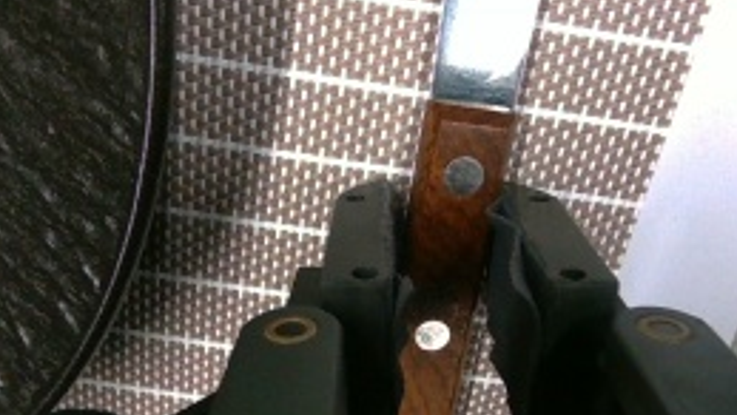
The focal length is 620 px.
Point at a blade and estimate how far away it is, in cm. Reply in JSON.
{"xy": [490, 75], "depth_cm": 9.0}
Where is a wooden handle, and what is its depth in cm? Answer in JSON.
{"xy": [465, 132], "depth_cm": 8.6}
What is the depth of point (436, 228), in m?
0.09
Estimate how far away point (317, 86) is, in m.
0.10
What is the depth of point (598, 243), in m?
0.11
